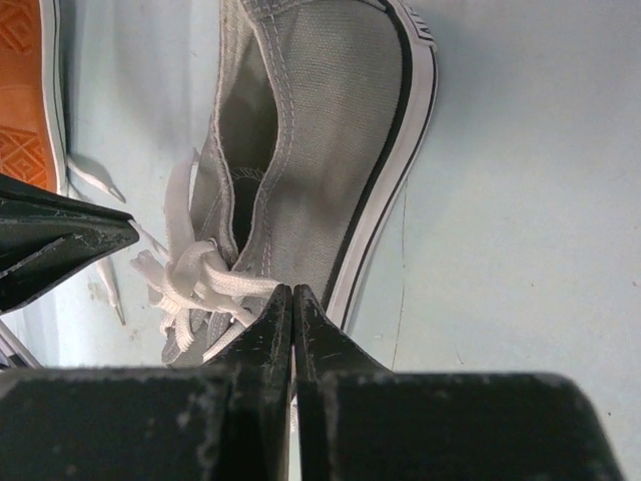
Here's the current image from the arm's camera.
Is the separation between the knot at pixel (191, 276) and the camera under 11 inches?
yep
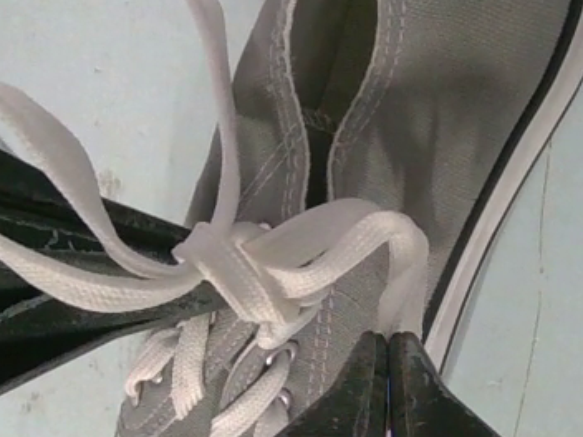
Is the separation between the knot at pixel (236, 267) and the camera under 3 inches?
nope
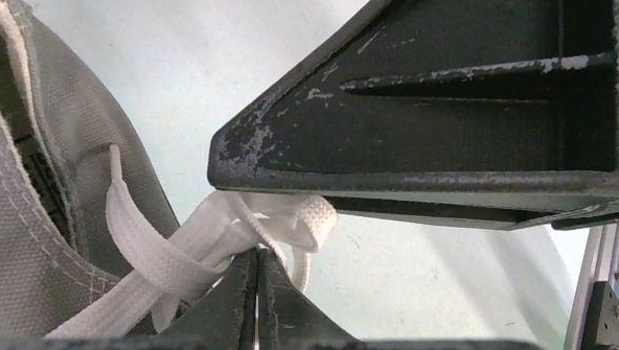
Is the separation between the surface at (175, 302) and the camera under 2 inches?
nope
